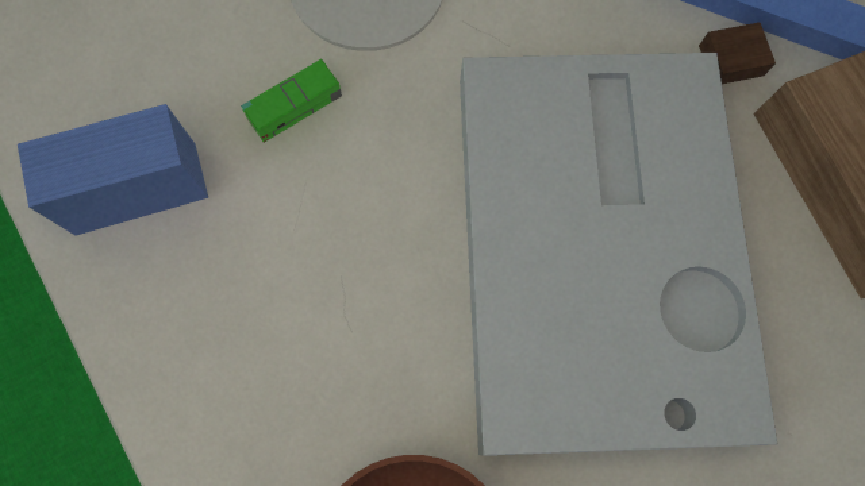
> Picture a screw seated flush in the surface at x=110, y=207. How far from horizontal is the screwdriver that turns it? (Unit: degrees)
0
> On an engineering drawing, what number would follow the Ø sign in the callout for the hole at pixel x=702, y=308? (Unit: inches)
1.8
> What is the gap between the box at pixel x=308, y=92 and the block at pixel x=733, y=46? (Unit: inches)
8.8
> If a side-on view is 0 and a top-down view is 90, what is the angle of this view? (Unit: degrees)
74
